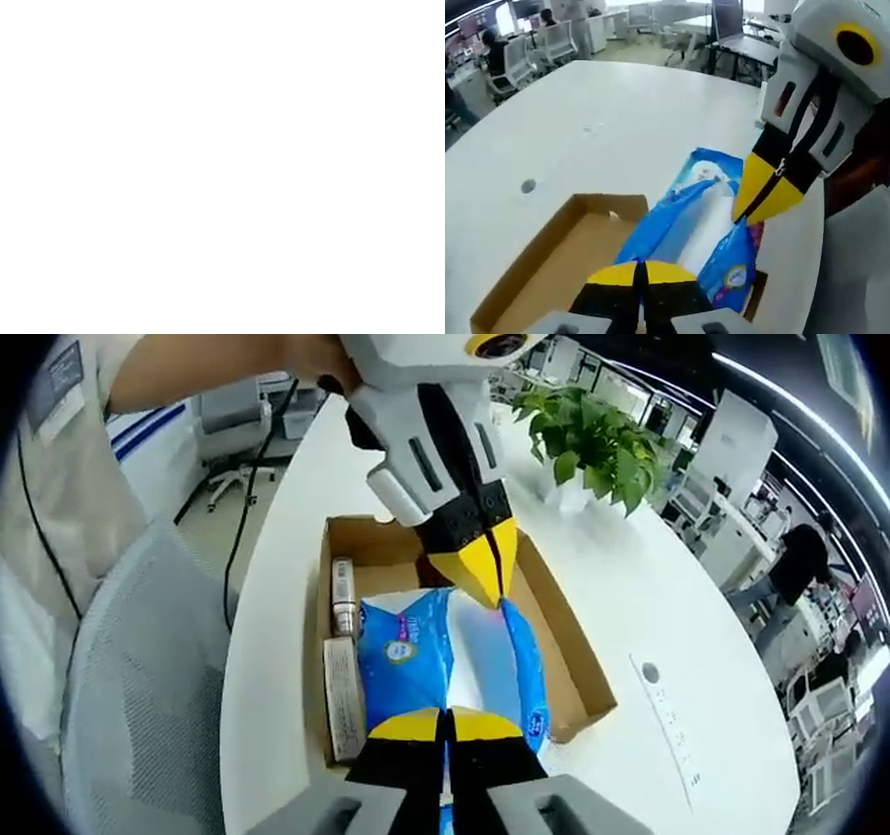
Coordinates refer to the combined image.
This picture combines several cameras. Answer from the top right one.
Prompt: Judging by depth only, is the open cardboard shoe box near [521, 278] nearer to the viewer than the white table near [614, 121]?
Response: Yes

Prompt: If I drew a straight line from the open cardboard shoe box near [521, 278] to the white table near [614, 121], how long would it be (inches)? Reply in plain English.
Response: The distance of the open cardboard shoe box near [521, 278] from the white table near [614, 121] is about 17.1 inches.

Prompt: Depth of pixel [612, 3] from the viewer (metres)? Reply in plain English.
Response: The camera is separated from pixel [612, 3] by 3.908 metres.

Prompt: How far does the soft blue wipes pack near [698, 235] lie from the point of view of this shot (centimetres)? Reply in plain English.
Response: The soft blue wipes pack near [698, 235] sits 13.5 centimetres from the camera.

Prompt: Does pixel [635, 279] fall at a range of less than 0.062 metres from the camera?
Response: No

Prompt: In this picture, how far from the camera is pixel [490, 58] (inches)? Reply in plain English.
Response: The estimated depth of pixel [490, 58] from the camera is 58.4 inches.

